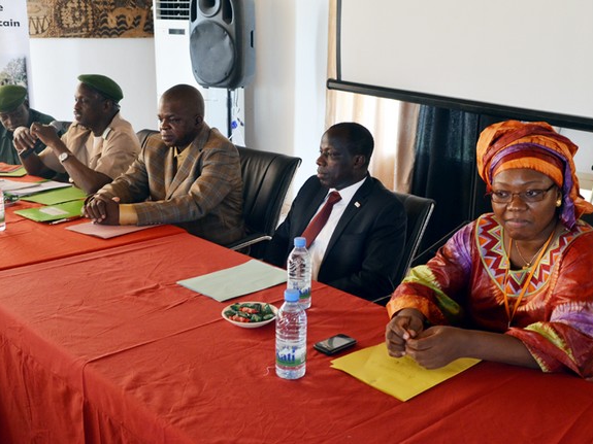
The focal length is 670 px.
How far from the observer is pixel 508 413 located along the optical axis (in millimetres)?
1256

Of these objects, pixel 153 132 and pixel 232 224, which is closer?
pixel 232 224

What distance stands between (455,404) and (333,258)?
3.56 feet

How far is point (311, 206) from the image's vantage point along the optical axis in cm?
250

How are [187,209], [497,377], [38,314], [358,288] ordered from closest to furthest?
1. [497,377]
2. [38,314]
3. [358,288]
4. [187,209]

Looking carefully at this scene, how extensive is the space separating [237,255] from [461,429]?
44.5 inches

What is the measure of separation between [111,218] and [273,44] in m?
2.93

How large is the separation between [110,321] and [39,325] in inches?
6.6

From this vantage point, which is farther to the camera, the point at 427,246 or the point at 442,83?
the point at 427,246

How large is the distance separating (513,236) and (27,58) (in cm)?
400

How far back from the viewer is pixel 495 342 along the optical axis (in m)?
1.42

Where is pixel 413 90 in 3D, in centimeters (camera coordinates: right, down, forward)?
(55, -62, 318)

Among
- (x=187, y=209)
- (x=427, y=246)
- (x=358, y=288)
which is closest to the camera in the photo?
(x=358, y=288)

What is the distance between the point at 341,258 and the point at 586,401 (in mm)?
1115

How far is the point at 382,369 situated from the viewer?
1416mm

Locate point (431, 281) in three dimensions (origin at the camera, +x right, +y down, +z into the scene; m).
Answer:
(0.35, 0.15, 1.73)

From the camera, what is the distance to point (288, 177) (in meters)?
2.81

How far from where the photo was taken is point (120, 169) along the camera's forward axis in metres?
3.19

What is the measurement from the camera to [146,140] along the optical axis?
2.99 meters

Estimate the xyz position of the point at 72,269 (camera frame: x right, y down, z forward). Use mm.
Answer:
(-684, 145, 2064)

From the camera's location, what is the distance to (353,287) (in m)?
2.22

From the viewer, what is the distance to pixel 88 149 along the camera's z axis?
3465 millimetres

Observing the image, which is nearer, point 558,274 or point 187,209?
point 558,274
